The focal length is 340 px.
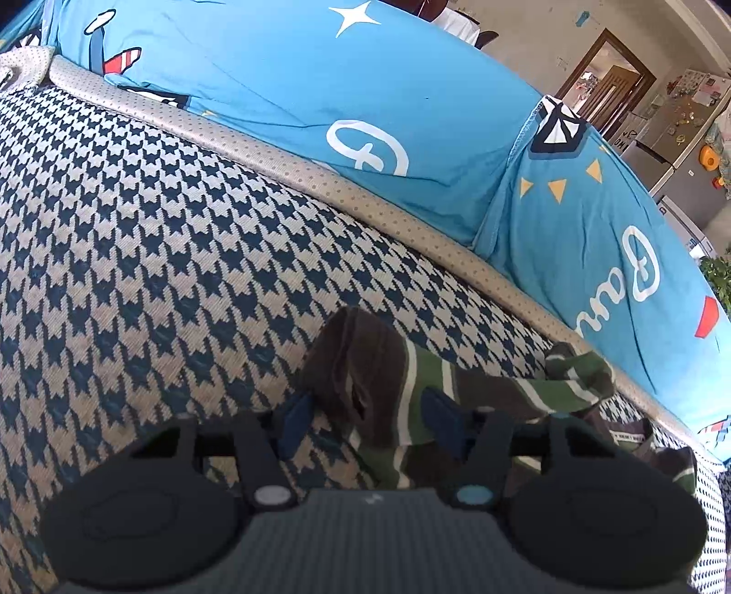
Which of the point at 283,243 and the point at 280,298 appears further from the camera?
the point at 283,243

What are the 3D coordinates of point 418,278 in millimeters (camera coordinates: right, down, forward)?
(34, -27, 254)

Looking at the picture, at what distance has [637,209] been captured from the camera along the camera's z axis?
0.250 metres

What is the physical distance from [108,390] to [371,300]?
0.163m

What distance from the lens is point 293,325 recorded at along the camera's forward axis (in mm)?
185

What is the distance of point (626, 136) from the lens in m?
1.887

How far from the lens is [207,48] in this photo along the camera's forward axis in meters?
0.225

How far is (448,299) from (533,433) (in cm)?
17.9

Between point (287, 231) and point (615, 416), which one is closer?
point (287, 231)

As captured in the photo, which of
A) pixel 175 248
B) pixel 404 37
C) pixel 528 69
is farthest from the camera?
pixel 528 69

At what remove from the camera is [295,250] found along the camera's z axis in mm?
217

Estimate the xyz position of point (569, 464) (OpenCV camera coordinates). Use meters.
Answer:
(0.045, 0.034, 0.063)

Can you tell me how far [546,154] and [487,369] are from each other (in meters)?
0.189

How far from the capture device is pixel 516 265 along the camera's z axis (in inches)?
11.38

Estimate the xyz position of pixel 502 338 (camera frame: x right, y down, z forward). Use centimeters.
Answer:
(10.3, 1.9, 25.7)

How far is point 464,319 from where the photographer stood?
0.821 ft

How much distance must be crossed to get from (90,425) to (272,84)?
29.1 centimetres

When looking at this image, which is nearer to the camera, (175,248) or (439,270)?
(175,248)

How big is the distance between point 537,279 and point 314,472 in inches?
10.21

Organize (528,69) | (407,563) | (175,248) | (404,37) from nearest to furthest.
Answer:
(407,563)
(175,248)
(404,37)
(528,69)

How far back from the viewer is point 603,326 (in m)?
0.310

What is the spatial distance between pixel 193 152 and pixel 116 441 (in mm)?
230

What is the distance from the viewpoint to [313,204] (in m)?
0.255
